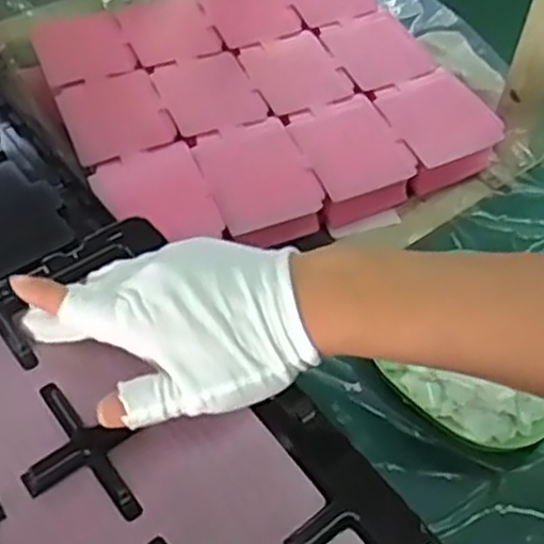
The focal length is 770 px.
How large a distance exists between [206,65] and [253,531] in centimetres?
44.0

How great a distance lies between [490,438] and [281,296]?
214 millimetres

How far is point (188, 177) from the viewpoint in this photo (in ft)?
1.905

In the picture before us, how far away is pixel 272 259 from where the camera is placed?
15.90 inches

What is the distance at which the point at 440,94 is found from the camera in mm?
651

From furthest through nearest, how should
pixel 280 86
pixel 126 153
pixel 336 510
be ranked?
pixel 280 86
pixel 126 153
pixel 336 510

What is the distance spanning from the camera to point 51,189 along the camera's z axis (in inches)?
20.63

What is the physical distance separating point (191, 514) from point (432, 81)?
0.438 metres

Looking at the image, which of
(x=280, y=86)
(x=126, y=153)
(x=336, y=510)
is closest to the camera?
(x=336, y=510)

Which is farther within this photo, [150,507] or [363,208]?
[363,208]

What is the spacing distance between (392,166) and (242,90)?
0.495ft

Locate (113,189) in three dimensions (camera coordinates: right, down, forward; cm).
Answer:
(-11.9, -6.2, 57.5)

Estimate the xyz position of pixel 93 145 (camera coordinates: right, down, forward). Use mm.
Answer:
(-141, -100, 605)

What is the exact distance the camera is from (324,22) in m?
0.730

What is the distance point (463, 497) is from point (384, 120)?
30.9cm

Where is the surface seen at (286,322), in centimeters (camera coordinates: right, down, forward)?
(0.7, 2.5, 38.1)

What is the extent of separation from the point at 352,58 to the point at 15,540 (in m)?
0.496

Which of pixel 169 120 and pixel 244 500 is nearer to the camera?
pixel 244 500

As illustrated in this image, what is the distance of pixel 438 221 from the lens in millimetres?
638

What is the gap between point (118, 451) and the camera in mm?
394

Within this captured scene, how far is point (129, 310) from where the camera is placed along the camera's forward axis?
38.5 cm

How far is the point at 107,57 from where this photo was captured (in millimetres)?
679

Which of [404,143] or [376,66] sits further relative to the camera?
[376,66]
